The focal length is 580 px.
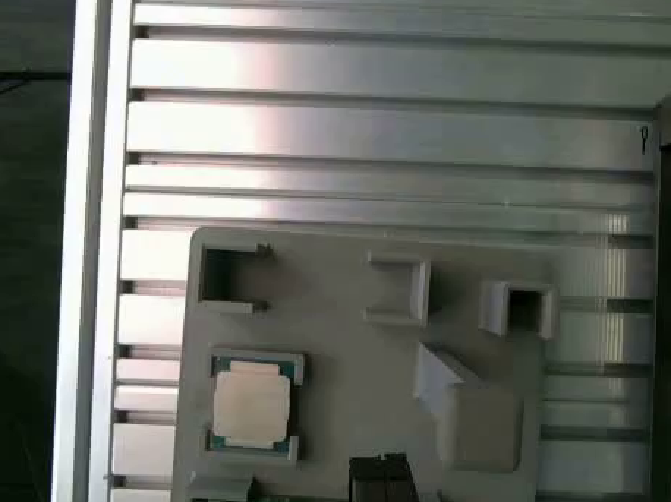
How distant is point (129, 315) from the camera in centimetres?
36.1

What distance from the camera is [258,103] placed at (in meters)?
0.364

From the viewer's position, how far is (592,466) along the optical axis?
13.79 inches

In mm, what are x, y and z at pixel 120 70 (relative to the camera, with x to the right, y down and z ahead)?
(-134, -112, 364)

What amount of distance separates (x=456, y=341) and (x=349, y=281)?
74mm

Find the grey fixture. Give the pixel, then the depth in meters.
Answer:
(349, 353), 0.349 meters

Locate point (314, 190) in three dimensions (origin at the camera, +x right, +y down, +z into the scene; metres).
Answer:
(-0.013, -0.037, 0.361)

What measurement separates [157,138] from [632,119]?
11.66 inches

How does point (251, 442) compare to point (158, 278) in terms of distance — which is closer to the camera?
point (251, 442)

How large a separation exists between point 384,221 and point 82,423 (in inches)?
8.88

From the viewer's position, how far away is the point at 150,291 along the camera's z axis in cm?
36.4

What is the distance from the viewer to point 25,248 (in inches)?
48.14

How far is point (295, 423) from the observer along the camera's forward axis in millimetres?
348

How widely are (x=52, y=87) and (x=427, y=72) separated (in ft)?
3.670

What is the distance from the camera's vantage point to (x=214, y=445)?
339mm

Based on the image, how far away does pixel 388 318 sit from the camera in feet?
1.021

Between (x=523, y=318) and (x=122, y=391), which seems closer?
(x=523, y=318)

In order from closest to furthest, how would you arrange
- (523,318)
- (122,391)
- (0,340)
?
(523,318) < (122,391) < (0,340)
